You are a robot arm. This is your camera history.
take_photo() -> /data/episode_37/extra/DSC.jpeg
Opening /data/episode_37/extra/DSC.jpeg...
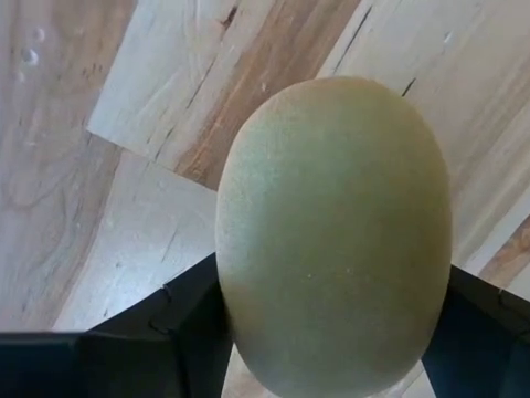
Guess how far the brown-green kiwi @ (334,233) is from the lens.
2.6 inches.
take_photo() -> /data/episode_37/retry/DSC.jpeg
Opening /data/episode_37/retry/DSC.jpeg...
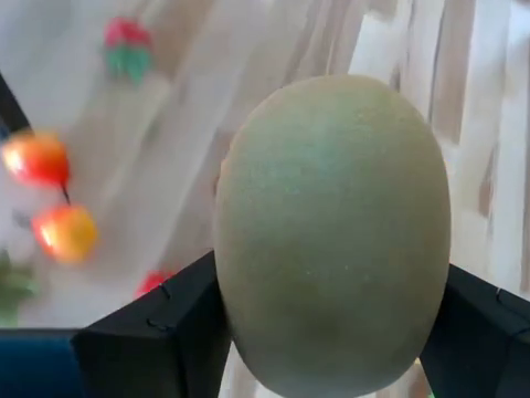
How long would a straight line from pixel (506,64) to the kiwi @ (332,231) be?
18.6 inches.
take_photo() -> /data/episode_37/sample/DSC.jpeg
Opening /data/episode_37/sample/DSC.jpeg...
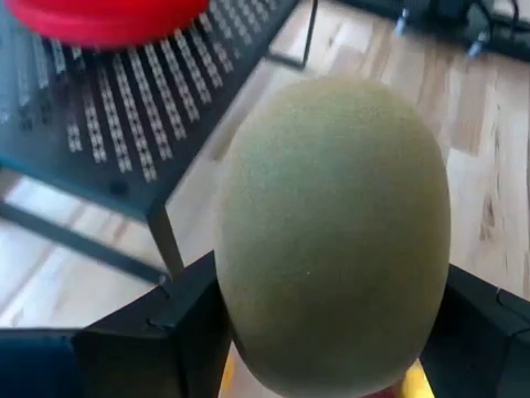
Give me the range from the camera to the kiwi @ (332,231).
2.5 inches.
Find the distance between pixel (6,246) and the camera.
12.4 inches.
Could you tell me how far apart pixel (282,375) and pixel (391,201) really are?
1.7 inches.
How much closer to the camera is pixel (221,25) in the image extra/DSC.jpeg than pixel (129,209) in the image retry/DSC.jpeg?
6.2 inches.
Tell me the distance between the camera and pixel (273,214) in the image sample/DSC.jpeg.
2.6 inches.
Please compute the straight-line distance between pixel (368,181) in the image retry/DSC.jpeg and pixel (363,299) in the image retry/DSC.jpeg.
0.9 inches.
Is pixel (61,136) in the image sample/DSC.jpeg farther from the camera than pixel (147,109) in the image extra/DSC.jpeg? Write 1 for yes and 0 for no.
1
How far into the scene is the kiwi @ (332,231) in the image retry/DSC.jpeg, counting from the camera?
2.6 inches.
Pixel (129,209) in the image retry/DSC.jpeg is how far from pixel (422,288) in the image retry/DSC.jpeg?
8.3 inches.
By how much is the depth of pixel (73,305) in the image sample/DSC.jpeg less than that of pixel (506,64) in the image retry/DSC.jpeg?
4.6 inches.
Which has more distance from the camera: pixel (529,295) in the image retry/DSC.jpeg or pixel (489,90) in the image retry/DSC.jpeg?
Pixel (489,90) in the image retry/DSC.jpeg.
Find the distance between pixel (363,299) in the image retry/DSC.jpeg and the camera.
2.6 inches.
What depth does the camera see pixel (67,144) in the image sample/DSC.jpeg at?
8.1 inches.
